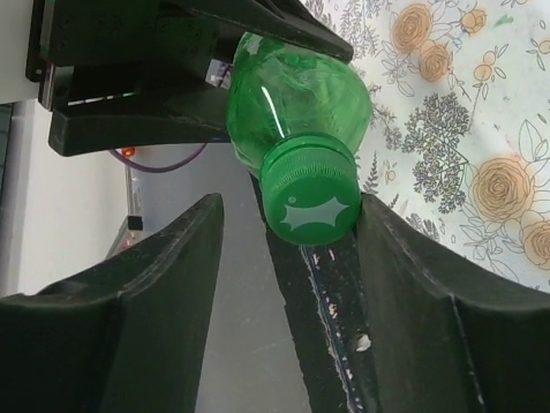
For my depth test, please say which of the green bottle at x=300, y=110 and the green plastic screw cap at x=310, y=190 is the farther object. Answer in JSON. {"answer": "green bottle"}
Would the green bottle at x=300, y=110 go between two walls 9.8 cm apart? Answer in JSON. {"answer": true}
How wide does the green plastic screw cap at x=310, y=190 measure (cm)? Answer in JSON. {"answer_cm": 2.8}
